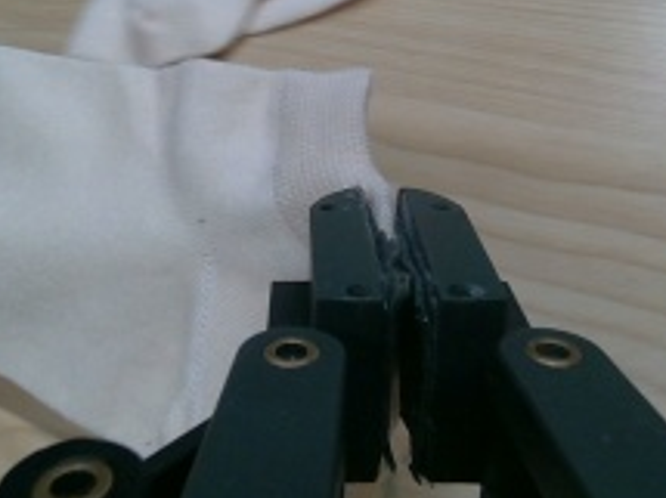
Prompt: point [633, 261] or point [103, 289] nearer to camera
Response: Point [103, 289]

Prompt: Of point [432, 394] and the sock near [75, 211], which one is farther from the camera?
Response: The sock near [75, 211]

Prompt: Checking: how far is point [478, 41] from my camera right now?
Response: 207 mm

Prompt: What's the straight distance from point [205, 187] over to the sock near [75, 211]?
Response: 34 mm

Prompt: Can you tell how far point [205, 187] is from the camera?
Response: 131 mm

